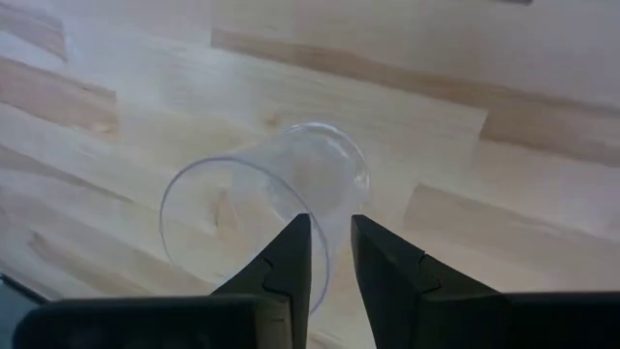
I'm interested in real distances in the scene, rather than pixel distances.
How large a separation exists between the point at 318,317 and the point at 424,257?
16.9cm

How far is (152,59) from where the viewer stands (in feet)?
0.678

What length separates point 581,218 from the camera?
0.473ft

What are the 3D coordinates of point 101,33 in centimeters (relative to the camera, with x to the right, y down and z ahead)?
(-14.3, -9.7, 21.7)

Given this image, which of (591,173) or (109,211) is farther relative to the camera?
(109,211)

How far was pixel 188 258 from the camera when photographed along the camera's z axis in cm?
25.5

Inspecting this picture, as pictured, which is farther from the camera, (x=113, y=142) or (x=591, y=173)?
(x=113, y=142)

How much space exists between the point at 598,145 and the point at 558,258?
5.7cm

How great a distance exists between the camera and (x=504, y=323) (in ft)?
0.132

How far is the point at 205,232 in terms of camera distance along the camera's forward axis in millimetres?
238

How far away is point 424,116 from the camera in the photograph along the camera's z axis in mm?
156

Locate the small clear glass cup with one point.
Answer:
(264, 208)

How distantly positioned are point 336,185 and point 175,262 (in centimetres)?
16.2

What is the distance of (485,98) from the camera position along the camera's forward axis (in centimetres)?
14.4

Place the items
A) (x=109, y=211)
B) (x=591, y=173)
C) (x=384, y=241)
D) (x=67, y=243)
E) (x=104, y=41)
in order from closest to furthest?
(x=384, y=241) → (x=591, y=173) → (x=104, y=41) → (x=109, y=211) → (x=67, y=243)

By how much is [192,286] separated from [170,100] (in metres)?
0.153

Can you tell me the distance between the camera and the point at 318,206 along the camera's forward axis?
0.194 meters

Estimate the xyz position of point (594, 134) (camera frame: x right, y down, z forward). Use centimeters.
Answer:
(12.1, -1.7, 13.3)
